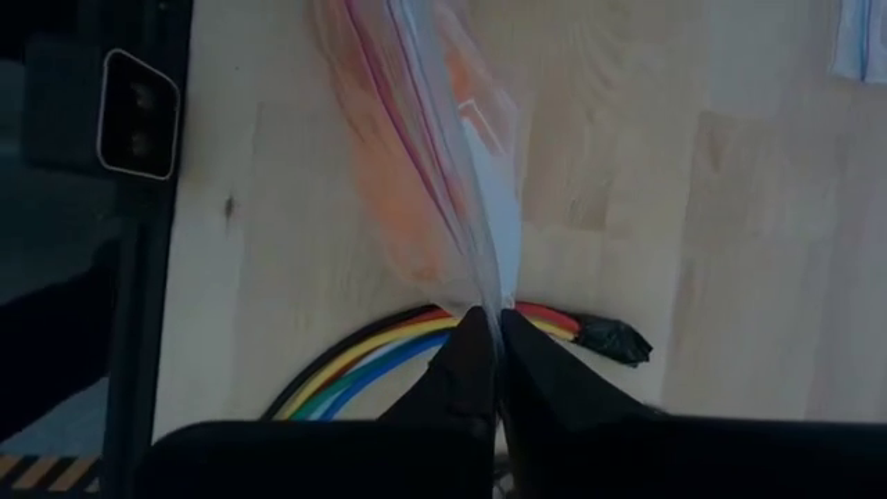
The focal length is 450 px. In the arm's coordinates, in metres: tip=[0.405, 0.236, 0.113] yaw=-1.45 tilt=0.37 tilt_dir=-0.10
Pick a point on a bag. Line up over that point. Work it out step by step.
Bag: pixel (441, 248)
Spot straight below the gripper: (448, 289)
Offset right in the picture ≈ -0.004 m
Offset up in the picture ≈ 0.020 m
Picture right, in the arm's axes = (cos(yaw), sin(yaw)) = (cos(-1.45), sin(-1.45)) = (0.121, -0.993)
Picture up, in the arm's axes = (-sin(yaw), cos(yaw)) = (0.993, 0.121)
Move = offset right × picture right + offset up × picture up = -0.004 × (0.121, -0.993) + 0.020 × (0.993, 0.121) = (0.019, 0.006) m
New position = tip + move = (0.405, 0.236) + (0.019, 0.006) = (0.424, 0.242) m
Distance to move = √(0.019² + 0.006²) = 0.01992 m
Lined up before the move (within 0.02 m)? 0.01992 < 0.02, so yes
